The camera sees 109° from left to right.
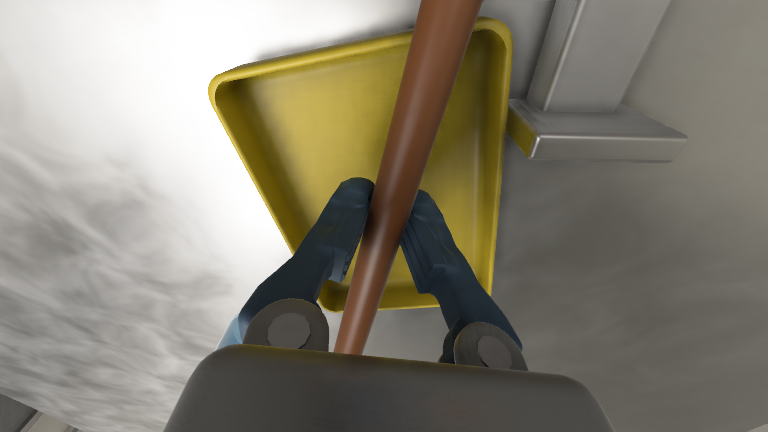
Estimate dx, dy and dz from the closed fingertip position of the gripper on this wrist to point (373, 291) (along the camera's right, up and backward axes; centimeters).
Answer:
(-0.5, -3.8, 0.4)

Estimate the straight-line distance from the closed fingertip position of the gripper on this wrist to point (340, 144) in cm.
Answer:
3.7

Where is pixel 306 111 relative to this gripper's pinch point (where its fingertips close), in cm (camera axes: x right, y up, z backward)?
(-3.5, 4.1, -0.1)

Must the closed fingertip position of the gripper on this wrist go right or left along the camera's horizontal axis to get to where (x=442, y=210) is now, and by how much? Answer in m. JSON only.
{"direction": "right", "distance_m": 0.032}

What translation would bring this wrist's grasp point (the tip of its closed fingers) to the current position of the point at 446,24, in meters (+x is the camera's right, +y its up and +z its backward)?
(0.016, 0.043, 0.053)

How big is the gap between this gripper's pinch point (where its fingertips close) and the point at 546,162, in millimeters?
84

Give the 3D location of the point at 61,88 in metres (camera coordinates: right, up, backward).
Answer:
(-0.146, 0.058, -0.126)

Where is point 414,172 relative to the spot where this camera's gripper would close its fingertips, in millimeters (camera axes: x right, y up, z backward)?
(10, 9, 31)

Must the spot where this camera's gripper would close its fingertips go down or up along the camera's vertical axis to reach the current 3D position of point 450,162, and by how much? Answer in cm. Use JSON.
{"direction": "up", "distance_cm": 2.1}

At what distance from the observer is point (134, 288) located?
22.0 centimetres

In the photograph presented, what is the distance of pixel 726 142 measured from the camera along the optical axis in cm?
12.6

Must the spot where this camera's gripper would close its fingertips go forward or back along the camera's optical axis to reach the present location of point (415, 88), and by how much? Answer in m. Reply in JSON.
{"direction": "back", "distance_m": 0.044}

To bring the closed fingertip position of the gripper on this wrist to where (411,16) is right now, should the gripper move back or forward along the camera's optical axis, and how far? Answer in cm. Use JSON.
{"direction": "back", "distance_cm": 2.0}

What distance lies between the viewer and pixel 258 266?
0.196 m

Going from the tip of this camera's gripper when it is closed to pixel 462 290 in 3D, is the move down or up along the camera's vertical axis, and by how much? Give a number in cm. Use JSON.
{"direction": "down", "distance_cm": 2.8}

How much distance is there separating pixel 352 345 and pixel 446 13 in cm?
13.8

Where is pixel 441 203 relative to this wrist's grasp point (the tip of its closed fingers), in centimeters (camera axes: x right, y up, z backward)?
(3.1, 0.1, -2.8)

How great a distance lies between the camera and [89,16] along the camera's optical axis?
0.355ft
